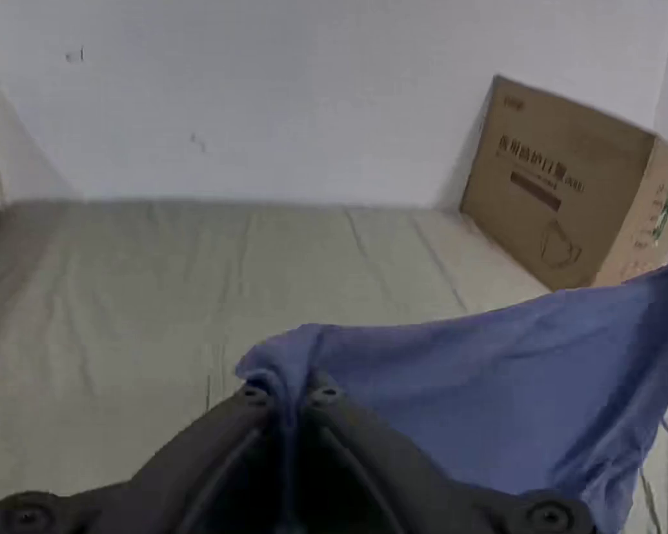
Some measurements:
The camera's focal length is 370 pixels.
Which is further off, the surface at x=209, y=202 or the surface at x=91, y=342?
the surface at x=209, y=202

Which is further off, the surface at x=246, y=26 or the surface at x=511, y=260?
the surface at x=511, y=260

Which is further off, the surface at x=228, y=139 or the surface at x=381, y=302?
the surface at x=228, y=139

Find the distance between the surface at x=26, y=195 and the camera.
30.4 in

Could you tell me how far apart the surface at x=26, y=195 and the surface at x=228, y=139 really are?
24.3 in

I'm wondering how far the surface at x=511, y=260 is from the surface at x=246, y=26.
38.5 in

